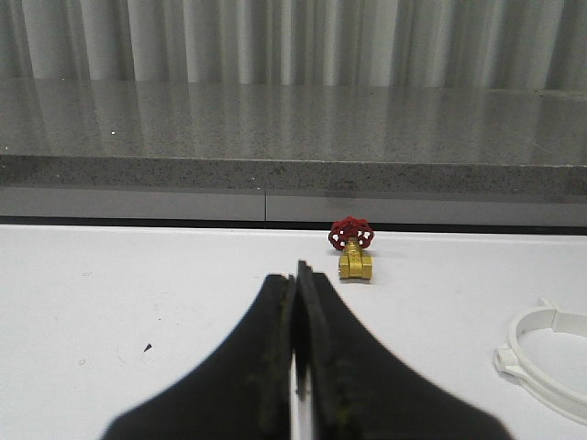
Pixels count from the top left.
For this image, is the camera closer to the point at (494, 80) or not, when compared with the point at (297, 312)? Yes or no?
Answer:
no
I need to know which of the point at (148, 219) and the point at (391, 296) is farther from the camera.
Answer:
the point at (148, 219)
Measure the point at (221, 253) to the point at (494, 80), straight line.
Answer:
85.3 cm
Need depth of the point at (221, 253) from the camera.
Answer:
53.4 cm
Work out how far the point at (2, 338) is from the camera's viewpoint.
Answer:
39.5 cm
Please report the distance between the lens and the point at (315, 381).
Answer:
7.6 cm
